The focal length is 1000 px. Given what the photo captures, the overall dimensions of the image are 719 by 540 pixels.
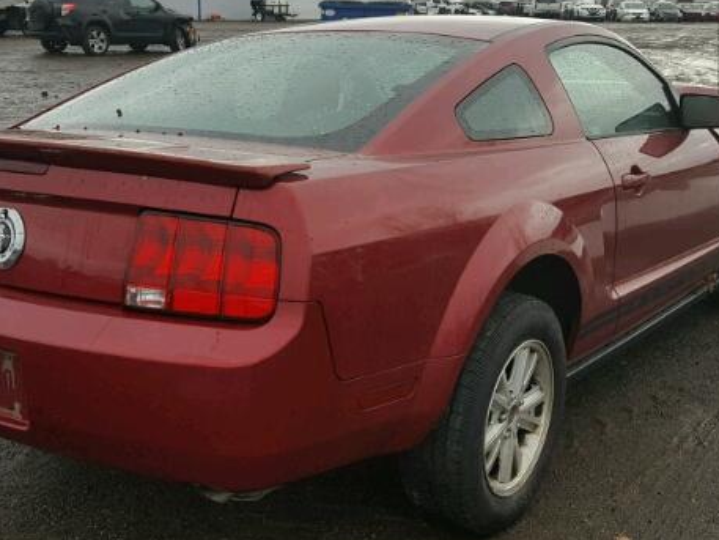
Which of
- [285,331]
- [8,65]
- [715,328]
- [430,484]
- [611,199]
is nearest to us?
[285,331]

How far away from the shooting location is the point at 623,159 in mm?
3654

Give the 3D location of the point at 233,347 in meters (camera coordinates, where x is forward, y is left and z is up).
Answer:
(2.25, 0.28, -0.17)

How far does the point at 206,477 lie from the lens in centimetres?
236

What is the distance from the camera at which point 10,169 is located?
2537 mm

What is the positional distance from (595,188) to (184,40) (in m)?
22.4

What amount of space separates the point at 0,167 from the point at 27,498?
119 centimetres

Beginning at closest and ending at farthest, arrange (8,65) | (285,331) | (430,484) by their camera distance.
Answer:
(285,331) → (430,484) → (8,65)

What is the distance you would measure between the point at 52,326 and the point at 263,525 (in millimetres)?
1026

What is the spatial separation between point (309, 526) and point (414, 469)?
0.44m

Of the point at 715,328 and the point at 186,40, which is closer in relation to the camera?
the point at 715,328

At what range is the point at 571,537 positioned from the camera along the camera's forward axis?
9.95ft

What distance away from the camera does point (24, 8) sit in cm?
3172

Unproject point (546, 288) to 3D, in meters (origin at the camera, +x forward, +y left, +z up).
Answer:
(3.34, -0.62, -0.06)

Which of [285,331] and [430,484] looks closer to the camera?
[285,331]

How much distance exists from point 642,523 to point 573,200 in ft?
3.33

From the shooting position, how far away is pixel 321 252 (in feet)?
7.61

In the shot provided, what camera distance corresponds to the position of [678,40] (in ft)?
117

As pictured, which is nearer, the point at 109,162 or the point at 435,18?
the point at 109,162

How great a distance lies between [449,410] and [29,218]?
48.4 inches

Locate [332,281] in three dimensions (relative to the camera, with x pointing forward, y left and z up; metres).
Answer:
(2.34, 0.06, -0.03)

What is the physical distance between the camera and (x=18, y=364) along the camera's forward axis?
96.4 inches

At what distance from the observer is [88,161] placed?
243cm
